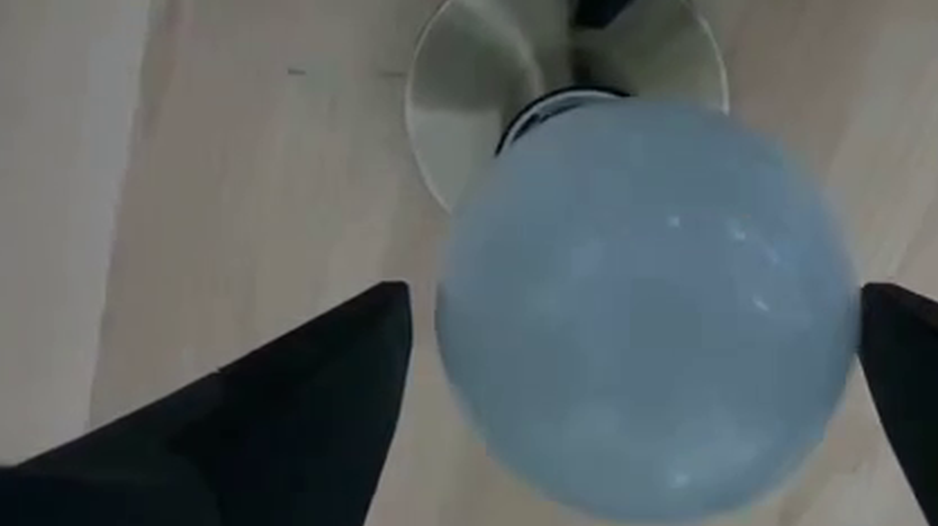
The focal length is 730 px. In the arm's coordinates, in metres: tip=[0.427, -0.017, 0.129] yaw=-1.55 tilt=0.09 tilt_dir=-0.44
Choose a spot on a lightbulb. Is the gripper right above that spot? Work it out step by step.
Lightbulb: at (651, 293)
Going straight down, the gripper lands at: (633, 305)
Gap right in the image: about 0.001 m
Gap up in the image: about 0.006 m
Image right, in the arm's axes = (cos(yaw), sin(yaw)) = (cos(-1.55), sin(-1.55)) = (0.021, -1.000)
Image up, in the arm's axes = (-sin(yaw), cos(yaw)) = (1.000, 0.021)
Move = gap right * image right + gap up * image up = 0.001 * (0.021, -1.000) + 0.006 * (1.000, 0.021) = (0.006, -0.001) m
Goal = tip + move = (0.427, -0.017) + (0.006, -0.001) = (0.433, -0.018) m
Distance to move = sqrt(0.006^2 + (-0.001)^2) = 0.006 m
Lined up (within 0.02 m)? 0.006 < 0.02, so yes
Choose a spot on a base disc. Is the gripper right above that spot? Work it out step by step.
Base disc: at (500, 55)
Going straight down, the gripper lands at: (633, 305)
Gap right in the image: about -0.025 m
Gap up in the image: about 0.024 m
Image right, in the arm's axes = (cos(yaw), sin(yaw)) = (cos(-1.55), sin(-1.55)) = (0.021, -1.000)
Image up, in the arm's axes = (-sin(yaw), cos(yaw)) = (1.000, 0.021)
Move = gap right * image right + gap up * image up = -0.025 * (0.021, -1.000) + 0.024 * (1.000, 0.021) = (0.023, 0.026) m
Goal = tip + move = (0.427, -0.017) + (0.023, 0.026) = (0.450, 0.009) m
Distance to move = sqrt(0.023^2 + 0.026^2) = 0.035 m
Lined up (within 0.02 m)? 0.035 >= 0.02, so no
